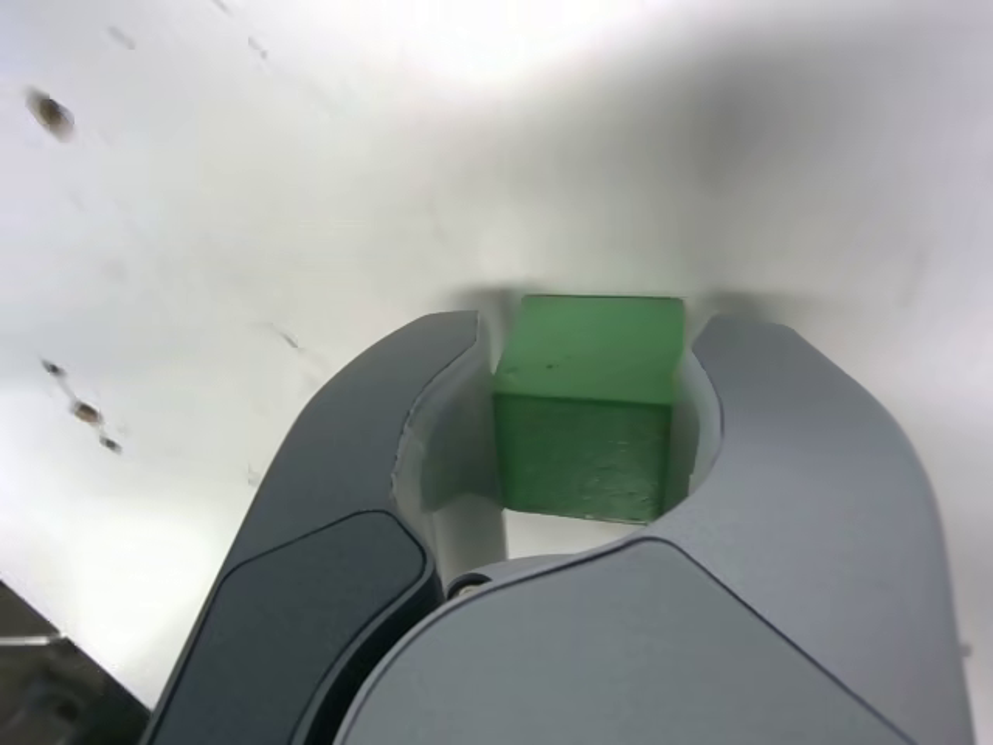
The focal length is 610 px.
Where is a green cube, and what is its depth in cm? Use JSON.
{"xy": [590, 408], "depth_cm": 11.9}
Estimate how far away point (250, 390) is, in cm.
20.3
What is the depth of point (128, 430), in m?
0.232
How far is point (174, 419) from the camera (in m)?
0.221
